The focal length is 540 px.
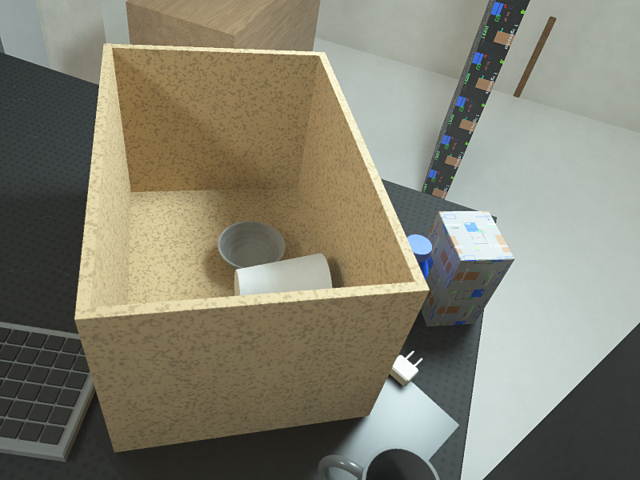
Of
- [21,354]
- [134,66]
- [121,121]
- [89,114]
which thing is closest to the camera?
[21,354]

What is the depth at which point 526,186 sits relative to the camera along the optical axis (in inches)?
94.37

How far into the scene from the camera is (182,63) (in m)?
0.635

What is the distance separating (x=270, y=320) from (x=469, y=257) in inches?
10.89

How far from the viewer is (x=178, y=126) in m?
0.697

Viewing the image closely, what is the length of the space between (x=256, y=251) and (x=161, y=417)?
0.276 meters

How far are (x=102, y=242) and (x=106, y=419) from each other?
0.156 metres

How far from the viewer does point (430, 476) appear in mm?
462

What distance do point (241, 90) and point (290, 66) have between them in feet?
0.227

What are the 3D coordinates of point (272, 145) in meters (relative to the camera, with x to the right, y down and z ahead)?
(-0.067, -0.133, 0.751)

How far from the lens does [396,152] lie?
2.423m

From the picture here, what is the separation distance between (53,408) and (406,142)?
2.169m

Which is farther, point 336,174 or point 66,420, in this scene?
point 336,174

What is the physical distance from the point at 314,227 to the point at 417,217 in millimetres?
180

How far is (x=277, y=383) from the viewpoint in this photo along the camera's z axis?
48.4 cm

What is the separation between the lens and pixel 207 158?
0.744 meters

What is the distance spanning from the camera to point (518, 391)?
64.87 inches

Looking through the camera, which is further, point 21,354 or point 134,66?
point 134,66

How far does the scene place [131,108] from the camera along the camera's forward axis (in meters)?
0.663

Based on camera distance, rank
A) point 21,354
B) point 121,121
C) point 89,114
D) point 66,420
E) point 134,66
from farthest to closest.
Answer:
point 89,114 → point 121,121 → point 134,66 → point 21,354 → point 66,420

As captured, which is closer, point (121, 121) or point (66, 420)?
point (66, 420)

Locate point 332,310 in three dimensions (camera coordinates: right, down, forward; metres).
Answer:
(0.010, 0.054, 0.416)

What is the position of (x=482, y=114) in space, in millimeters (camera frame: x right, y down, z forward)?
(842, -648, 2771)
